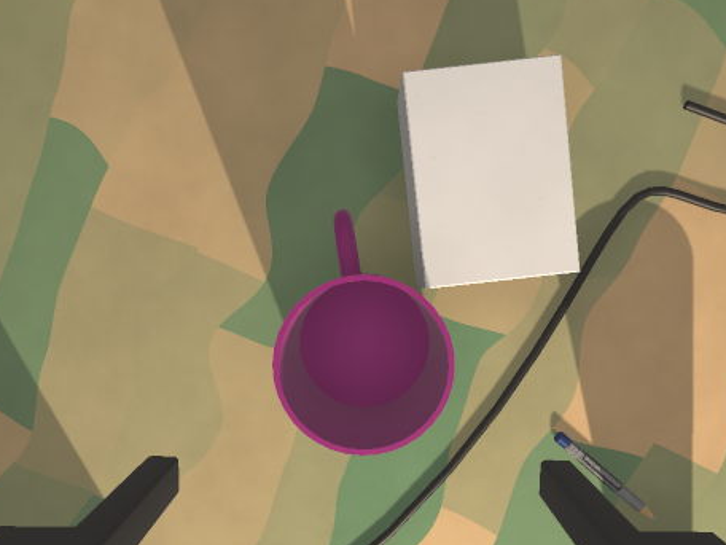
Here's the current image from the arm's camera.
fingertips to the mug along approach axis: 24 centimeters.
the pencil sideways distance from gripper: Right 16 centimeters.
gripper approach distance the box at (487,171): 19 centimeters.
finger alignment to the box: Right 7 centimeters, up 10 centimeters.
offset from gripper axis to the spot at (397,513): Right 2 centimeters, down 12 centimeters.
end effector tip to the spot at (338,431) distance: 18 centimeters.
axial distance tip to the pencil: 23 centimeters.
